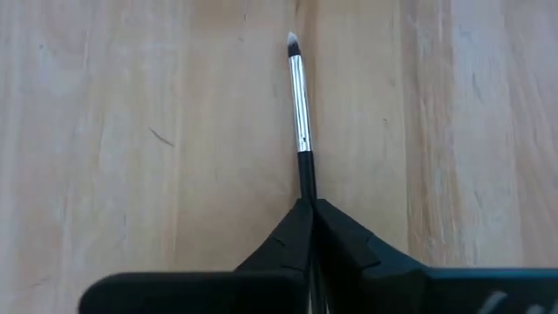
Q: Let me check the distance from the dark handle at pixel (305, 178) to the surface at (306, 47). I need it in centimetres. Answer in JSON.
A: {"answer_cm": 5.0}
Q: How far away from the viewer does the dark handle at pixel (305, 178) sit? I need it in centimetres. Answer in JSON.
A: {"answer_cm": 10.2}
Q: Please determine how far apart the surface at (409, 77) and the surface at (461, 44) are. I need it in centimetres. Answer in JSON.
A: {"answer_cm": 2.4}
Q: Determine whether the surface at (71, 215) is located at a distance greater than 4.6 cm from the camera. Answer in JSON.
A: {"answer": true}
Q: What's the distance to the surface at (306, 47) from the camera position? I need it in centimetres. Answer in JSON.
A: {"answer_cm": 10.8}
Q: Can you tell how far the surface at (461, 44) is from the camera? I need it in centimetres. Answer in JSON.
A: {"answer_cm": 10.8}
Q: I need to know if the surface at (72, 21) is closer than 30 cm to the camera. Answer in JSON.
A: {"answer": true}
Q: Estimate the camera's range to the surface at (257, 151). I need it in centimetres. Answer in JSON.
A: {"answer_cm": 10.7}
